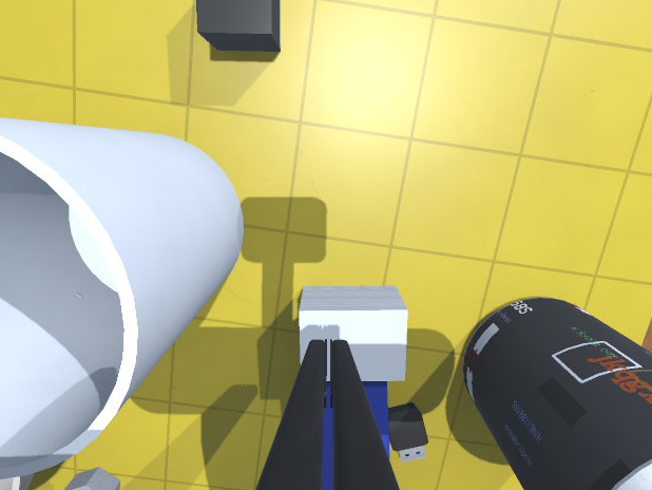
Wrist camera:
[request] Answer this for the image: the block located at x=359, y=324 closer to the camera than the plug located at x=407, y=431?
(A) Yes
(B) No
[reply] (A)
[request] Can you estimate how far the plug located at x=407, y=431 is from the block located at x=359, y=324?
(A) 151 millimetres
(B) 46 millimetres
(C) 25 millimetres
(D) 83 millimetres
[reply] (D)
[request] what depth is point x=601, y=229 at
(A) 199 millimetres
(B) 47 millimetres
(C) 123 millimetres
(D) 76 millimetres
[reply] (A)
[request] How distant is the mug located at x=69, y=285 from the can located at x=569, y=402?
(A) 207 millimetres
(B) 132 millimetres
[reply] (A)
